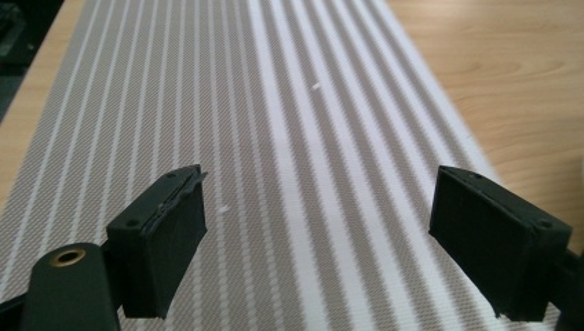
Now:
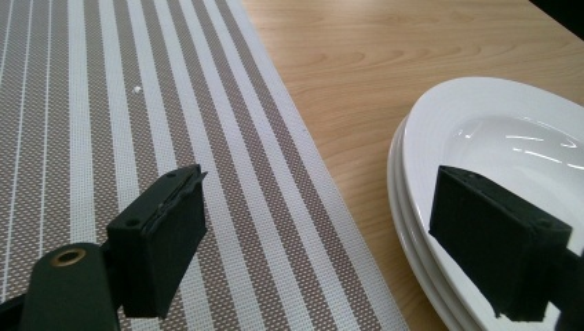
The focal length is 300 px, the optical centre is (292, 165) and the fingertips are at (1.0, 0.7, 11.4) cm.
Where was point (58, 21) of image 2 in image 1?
[245, 25]
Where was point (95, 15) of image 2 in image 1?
[272, 20]
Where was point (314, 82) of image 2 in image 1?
[471, 89]
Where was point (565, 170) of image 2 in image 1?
out of view
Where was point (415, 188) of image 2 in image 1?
out of view
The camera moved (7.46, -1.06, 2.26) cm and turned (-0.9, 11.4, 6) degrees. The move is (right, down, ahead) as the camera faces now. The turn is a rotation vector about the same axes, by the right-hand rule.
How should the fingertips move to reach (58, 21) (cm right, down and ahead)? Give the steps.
Match in image 1: (245, 25)
Lens distortion: small
Corrected for the turn = (245, 25) rotated by (0.9, -11.4, -6) degrees = (164, 20)
Disparity in x = 164 - 58 = 106 px
Pixels from centre = 164 - 292 = -128 px
Depth = (focal length * move right - pixels from centre * move ahead) / disparity = (300 * 7.46 - (-128) * 2.26) / 106 = (2238 - (-289.28)) / 106 = 2527.28 / 106 = 23.8 cm
Right of the camera ~ -18.7 cm
Down from the camera ~ -11.6 cm
From the fingertips = (right, down, depth) - fingertips = (-18.7, -11.6, 23.8) - (1.0, 0.7, 11.4) = (-19.7, -12.3, 12.4) cm
Would closing now pinch that exact spot? no
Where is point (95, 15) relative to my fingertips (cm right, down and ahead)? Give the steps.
Match in image 1: (272, 20)
Lens distortion: small
Corrected for the turn = (272, 20) rotated by (0.9, -11.4, -6) degrees = (194, 15)
Disparity in x = 194 - 95 = 99 px
Pixels from centre = 194 - 292 = -98 px
Depth = (focal length * move right - pixels from centre * move ahead) / disparity = (300 * 7.46 - (-98) * 2.26) / 99 = (2238 - (-221.48)) / 99 = 2459.48 / 99 = 24.8 cm
Right of the camera ~ -16.4 cm
Down from the camera ~ -12.5 cm
From the fingertips = (right, down, depth) - fingertips = (-16.4, -12.5, 24.8) - (1.0, 0.7, 11.4) = (-17.4, -13.2, 13.4) cm
Would closing now pinch that exact spot? no
